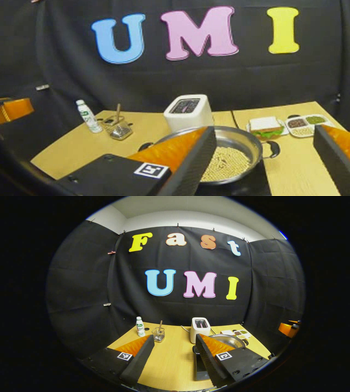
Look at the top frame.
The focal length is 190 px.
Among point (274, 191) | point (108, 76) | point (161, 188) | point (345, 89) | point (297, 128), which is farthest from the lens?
point (108, 76)

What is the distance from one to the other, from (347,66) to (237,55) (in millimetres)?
614

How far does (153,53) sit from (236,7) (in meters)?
0.49

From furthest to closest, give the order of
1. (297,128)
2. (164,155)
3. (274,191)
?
(297,128)
(274,191)
(164,155)

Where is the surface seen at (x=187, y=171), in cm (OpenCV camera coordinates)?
(0.2, 4.7, 9.8)

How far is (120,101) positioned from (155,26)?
1.750 feet

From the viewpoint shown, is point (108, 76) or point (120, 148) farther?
point (108, 76)

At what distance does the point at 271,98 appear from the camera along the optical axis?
0.88 m

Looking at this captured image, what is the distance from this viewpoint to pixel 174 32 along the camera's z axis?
86.4 centimetres

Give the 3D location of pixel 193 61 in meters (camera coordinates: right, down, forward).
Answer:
(0.089, -0.202, 0.902)

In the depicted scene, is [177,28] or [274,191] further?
[177,28]

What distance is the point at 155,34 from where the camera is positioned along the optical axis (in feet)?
2.93

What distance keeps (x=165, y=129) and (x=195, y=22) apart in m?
0.58

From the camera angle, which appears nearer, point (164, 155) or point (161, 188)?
point (161, 188)

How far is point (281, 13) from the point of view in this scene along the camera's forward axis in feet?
2.28

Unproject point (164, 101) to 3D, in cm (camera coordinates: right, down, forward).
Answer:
(-6.2, 2.3, 103.4)

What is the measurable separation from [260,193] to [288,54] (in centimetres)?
77.7

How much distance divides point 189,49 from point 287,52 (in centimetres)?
48.9

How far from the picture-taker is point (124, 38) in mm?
944

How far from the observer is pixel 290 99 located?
2.829 ft

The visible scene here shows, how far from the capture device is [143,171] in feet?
0.29

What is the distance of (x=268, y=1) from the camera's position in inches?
27.14

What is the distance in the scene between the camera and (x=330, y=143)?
0.276ft
